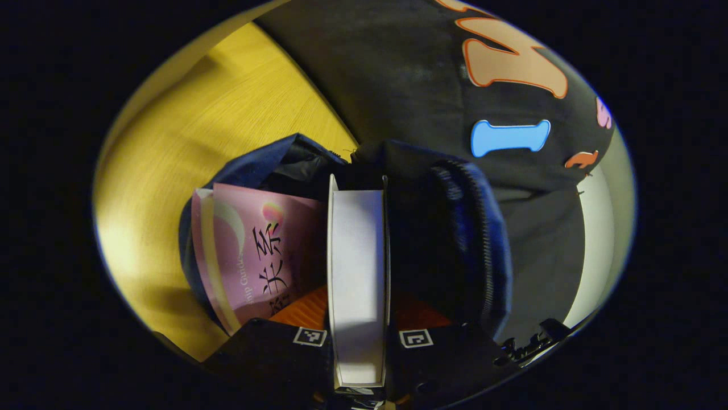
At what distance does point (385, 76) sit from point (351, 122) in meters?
0.185

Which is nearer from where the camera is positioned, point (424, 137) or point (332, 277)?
point (332, 277)

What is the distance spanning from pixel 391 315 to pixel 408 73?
1.366 ft

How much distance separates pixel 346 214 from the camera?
114mm

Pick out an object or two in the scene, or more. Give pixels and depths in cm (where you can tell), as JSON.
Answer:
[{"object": "wooden table", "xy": [188, 131]}, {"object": "flat book", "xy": [356, 273], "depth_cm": 10.4}]

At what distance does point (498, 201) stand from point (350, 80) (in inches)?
23.23

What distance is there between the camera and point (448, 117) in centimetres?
32.2

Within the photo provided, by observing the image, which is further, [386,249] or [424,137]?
[424,137]

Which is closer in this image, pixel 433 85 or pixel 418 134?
pixel 433 85

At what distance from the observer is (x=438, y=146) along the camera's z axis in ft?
1.300

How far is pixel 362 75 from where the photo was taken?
11.02 inches

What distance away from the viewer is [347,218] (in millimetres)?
113

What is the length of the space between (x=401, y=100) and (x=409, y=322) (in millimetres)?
410

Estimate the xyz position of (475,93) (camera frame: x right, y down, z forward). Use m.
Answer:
(0.229, -0.271, 0.248)

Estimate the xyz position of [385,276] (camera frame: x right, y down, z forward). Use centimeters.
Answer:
(1.3, 4.6, 10.1)

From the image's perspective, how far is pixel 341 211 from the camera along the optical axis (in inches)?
4.49

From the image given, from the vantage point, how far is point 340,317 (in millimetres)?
96

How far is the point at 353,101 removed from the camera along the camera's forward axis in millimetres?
355
